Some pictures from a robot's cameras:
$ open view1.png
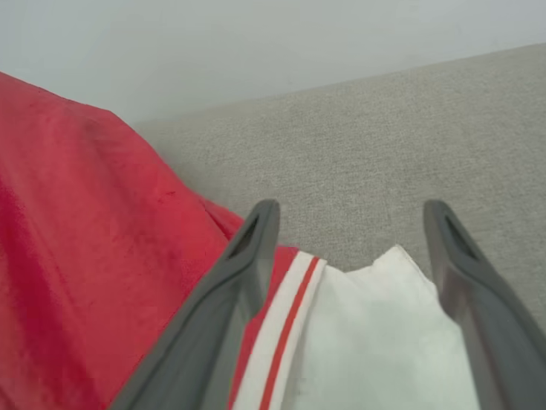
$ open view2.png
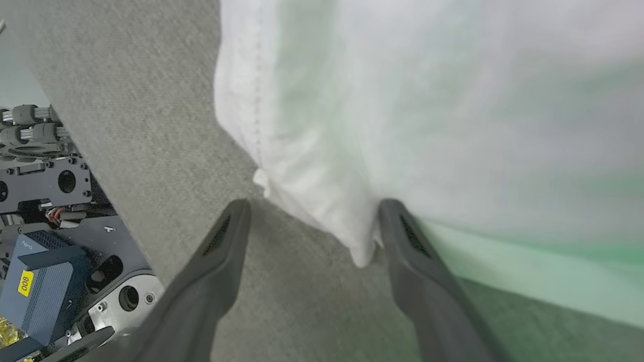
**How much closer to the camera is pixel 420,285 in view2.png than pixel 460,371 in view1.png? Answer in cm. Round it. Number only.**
6

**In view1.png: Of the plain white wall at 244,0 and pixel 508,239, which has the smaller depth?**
pixel 508,239

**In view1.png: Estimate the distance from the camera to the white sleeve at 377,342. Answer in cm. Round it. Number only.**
17

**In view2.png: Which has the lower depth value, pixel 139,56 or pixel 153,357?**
pixel 153,357

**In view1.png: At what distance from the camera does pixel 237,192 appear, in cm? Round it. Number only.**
28

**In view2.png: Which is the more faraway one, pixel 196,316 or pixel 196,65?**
pixel 196,65

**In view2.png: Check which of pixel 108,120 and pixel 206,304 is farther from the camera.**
pixel 108,120

